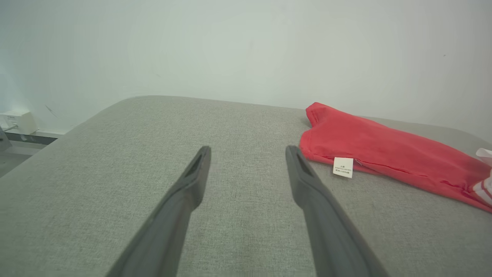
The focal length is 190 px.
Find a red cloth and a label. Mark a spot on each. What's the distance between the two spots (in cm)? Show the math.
Red cloth: pixel (390, 152), depth ≈ 26.9 cm
Label: pixel (342, 162), depth ≈ 26.6 cm
Offset in the image plane ≈ 7.7 cm
Depth offset = 26.9 - 26.6 = 0.3 cm
Distance = sqrt(offset in the image plane^2 + depth offset^2) = sqrt(7.7^2 + 0.3^2) = 7.7 cm
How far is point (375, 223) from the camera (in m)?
0.213
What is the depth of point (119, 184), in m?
0.224
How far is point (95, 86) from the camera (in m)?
0.647
